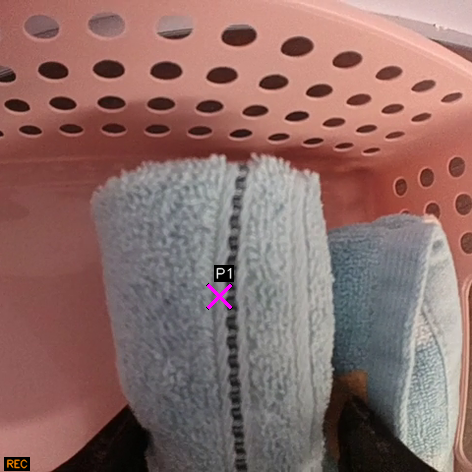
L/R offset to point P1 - Left 5 mm
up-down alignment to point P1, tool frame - Up 53 mm
